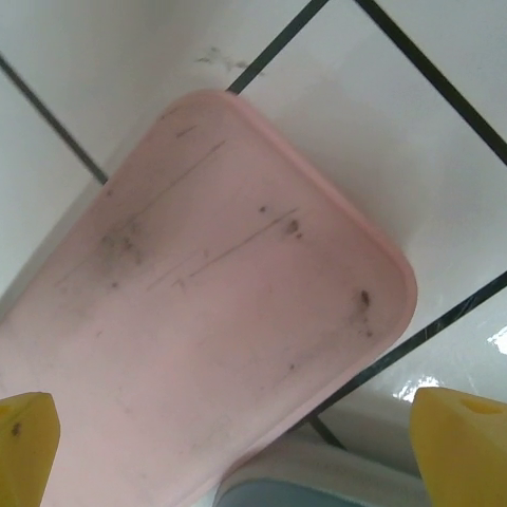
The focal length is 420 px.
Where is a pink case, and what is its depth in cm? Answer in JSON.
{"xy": [220, 290], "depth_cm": 11.7}
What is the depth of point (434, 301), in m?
0.131
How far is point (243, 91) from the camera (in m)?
0.135
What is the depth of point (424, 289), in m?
0.132
